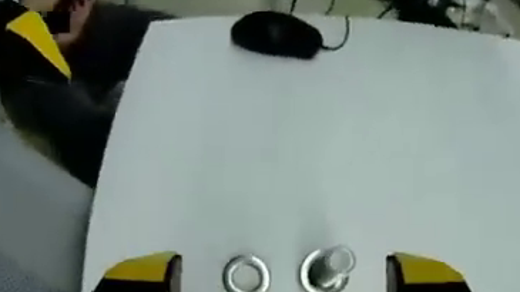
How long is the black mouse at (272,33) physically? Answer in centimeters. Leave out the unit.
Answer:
11.1
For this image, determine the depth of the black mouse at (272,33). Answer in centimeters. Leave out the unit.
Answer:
34.4
